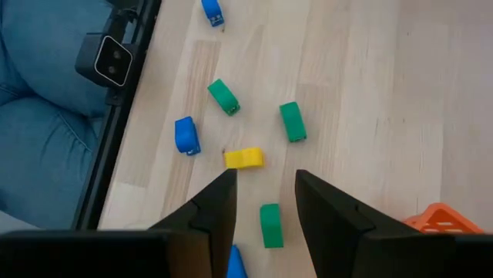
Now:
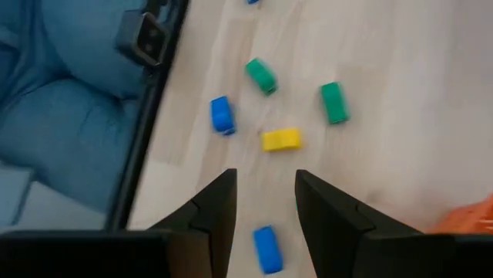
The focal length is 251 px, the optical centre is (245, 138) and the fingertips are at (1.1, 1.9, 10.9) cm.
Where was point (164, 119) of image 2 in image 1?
[129, 139]
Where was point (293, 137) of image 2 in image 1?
[256, 155]
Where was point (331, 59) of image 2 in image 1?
[290, 80]
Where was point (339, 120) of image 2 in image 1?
[298, 138]
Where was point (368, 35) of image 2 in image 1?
[324, 58]
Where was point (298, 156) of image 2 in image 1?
[261, 174]
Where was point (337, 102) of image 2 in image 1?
[296, 121]
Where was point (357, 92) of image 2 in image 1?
[315, 111]
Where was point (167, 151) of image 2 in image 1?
[132, 173]
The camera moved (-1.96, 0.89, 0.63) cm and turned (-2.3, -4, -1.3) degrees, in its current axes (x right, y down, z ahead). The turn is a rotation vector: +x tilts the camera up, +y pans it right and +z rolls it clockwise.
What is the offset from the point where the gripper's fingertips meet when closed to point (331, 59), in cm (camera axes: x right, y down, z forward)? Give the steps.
Match in image 1: (290, 80)
Lens distortion: small
Corrected for the turn = (290, 80) rotated by (2.3, 4, 1.3) degrees = (310, 70)
Disparity in x = 310 - 331 = -21 px
Pixels from centre = 310 - 245 = 65 px
Depth = (focal length × move right - pixels from centre × move ahead) / disparity = (251 × (-1.96) - 65 × 0.63) / (-21) = (-491.96 - 40.95) / (-21) = -532.91 / (-21) = 25.4 cm
Right of the camera = (x - centre x) × depth / focal length = (331 - 245) × 25.4 / 251 = 8.7 cm
Down from the camera = (y - centre y) × depth / focal length = (59 - 138) × 25.4 / 251 = -8.0 cm
Offset = (right, down, depth) - fingertips = (8.7, -8.0, 25.4) - (1.1, 1.9, 10.9) = (7.6, -9.9, 14.5) cm
If I closed now, would that point be between the fingertips? no
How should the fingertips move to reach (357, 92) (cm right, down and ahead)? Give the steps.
Match in image 1: (315, 111)
Lens distortion: small
Corrected for the turn = (315, 111) rotated by (2.3, 4, 1.3) degrees = (335, 102)
Disparity in x = 335 - 357 = -22 px
Pixels from centre = 335 - 245 = 90 px
Depth = (focal length × move right - pixels from centre × move ahead) / disparity = (251 × (-1.96) - 90 × 0.63) / (-22) = (-491.96 - 56.7) / (-22) = -548.66 / (-22) = 24.9 cm
Right of the camera ≈ 11.3 cm
Down from the camera ≈ -4.7 cm
Offset = (right, down, depth) - fingertips = (11.3, -4.7, 24.9) - (1.1, 1.9, 10.9) = (10.2, -6.6, 14.0) cm
If I closed now, would that point be between the fingertips? no
